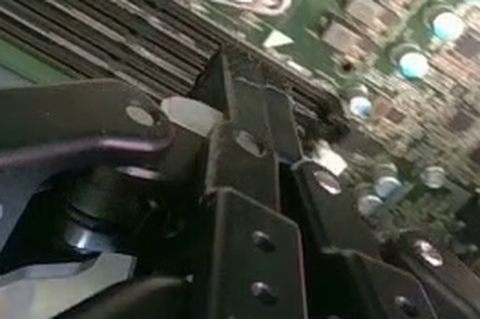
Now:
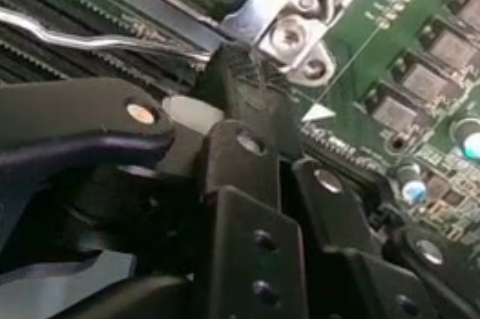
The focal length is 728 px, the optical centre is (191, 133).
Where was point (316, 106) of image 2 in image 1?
[276, 33]
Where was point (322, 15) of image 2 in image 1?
out of view
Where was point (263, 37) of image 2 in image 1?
out of view
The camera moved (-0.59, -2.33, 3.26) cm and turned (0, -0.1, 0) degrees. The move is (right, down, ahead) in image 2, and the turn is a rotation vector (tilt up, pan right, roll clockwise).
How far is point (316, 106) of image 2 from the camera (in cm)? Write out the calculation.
Match in image 1: (276, 33)
Lens distortion: small
With the camera's turn undone = (276, 33) rotated by (0, 0.1, 0) degrees = (277, 33)
Shift in y = 33 − 106 = -73 px
Pixels from centre = 33 − 133 = -100 px
Depth = (focal length × move down − pixels from centre × move ahead) / shift = (728 × (-2.33) − (-100) × 3.26) / (-73) = (-1696.24 − (-326)) / (-73) = -1370.24 / (-73) = 18.8 cm
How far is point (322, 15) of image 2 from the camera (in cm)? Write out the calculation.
Match in image 1: out of view, so can't triangulate
Estimated depth ≈ 16.8 cm
